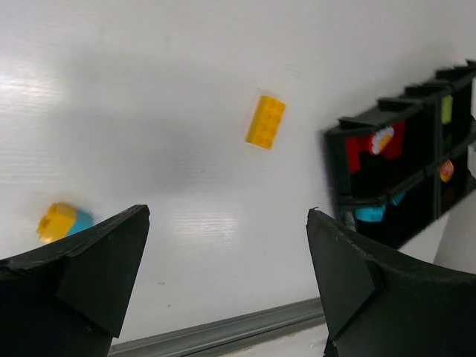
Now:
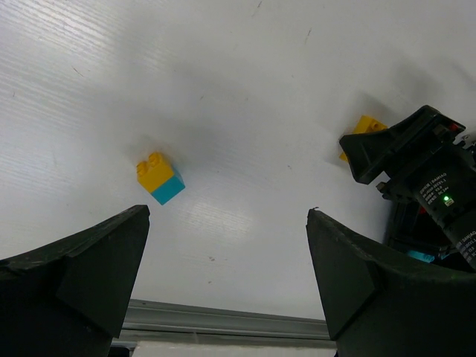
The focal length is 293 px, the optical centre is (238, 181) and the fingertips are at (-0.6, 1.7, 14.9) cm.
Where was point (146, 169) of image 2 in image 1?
[45, 222]
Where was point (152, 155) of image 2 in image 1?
[50, 207]
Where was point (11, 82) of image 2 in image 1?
out of view
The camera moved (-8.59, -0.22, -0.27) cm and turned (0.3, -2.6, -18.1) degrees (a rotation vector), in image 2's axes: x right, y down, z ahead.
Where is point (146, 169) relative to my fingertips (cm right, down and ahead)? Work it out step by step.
Match in image 1: (45, 222)
Lens distortion: small
Without the rotation = (45, 222) rotated by (-0.3, 2.6, 18.1) degrees = (60, 164)
Shift in x = 60 - 146 = -86 px
Pixels from centre = 60 - 238 = -178 px
Depth = (focal length * move right - pixels from centre * move ahead) / shift = (293 * (-8.59) - (-178) * (-0.27)) / (-86) = (-2516.87 - 48.06) / (-86) = -2564.93 / (-86) = 29.8 cm
Right of the camera = (x - centre x) * depth / focal length = (146 - 238) * 29.8 / 293 = -9.4 cm
Down from the camera = (y - centre y) * depth / focal length = (169 - 181) * 29.8 / 293 = -1.2 cm
From the fingertips = (right, down, depth) - fingertips = (-9.4, -1.2, 29.8) - (-0.6, 1.7, 14.9) = (-8.8, -2.9, 14.9) cm
Between the fingers? no
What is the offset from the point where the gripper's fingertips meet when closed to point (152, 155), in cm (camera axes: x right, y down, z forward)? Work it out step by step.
Match in image 1: (50, 207)
Lens distortion: small
Without the rotation = (50, 207) rotated by (-0.3, 2.6, 18.1) degrees = (69, 152)
Shift in x = 69 - 152 = -83 px
Pixels from centre = 69 - 238 = -169 px
Depth = (focal length * move right - pixels from centre * move ahead) / shift = (293 * (-8.59) - (-169) * (-0.27)) / (-83) = (-2516.87 - 45.63) / (-83) = -2562.5 / (-83) = 30.9 cm
Right of the camera = (x - centre x) * depth / focal length = (152 - 238) * 30.9 / 293 = -9.1 cm
Down from the camera = (y - centre y) * depth / focal length = (155 - 181) * 30.9 / 293 = -2.7 cm
From the fingertips = (right, down, depth) - fingertips = (-9.1, -2.7, 30.9) - (-0.6, 1.7, 14.9) = (-8.5, -4.4, 16.0) cm
Between the fingers? no
